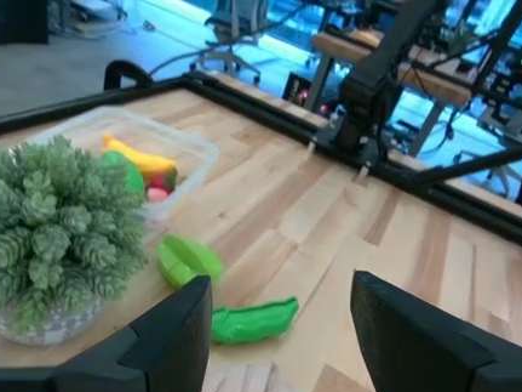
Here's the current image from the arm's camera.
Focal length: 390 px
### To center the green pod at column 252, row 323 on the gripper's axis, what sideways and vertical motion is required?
Shift 0.003 m to the left and 0.144 m down.

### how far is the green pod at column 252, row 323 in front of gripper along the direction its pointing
0.196 m along the approach axis.

